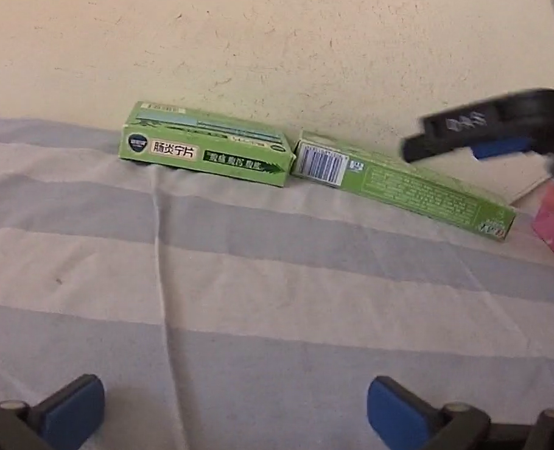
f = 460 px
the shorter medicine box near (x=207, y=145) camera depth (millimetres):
313
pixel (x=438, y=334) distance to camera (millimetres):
223
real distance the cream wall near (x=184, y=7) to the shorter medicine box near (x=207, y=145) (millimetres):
120
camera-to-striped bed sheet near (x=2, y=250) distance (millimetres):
193
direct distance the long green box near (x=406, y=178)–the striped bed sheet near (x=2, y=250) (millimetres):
292
